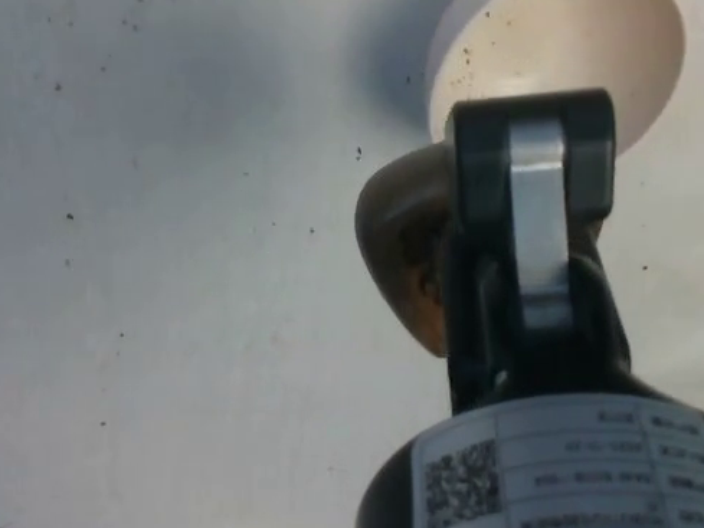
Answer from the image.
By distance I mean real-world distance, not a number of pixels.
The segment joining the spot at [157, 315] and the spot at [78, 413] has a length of 0.094 metres.
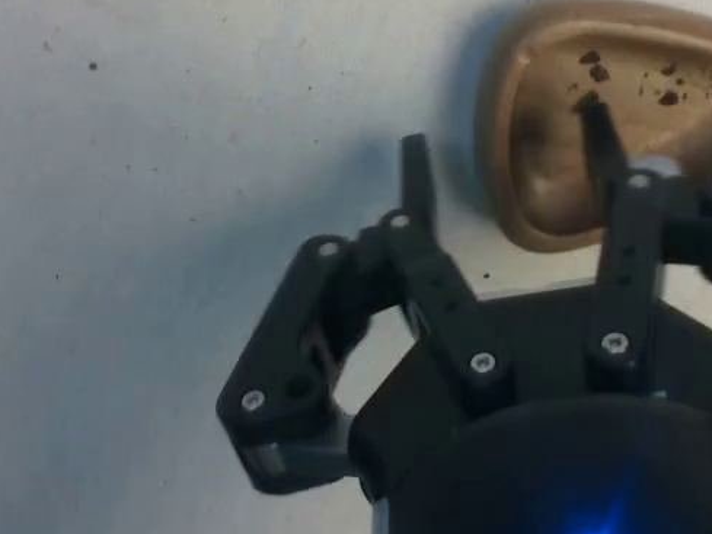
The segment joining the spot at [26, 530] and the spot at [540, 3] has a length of 0.268 metres.
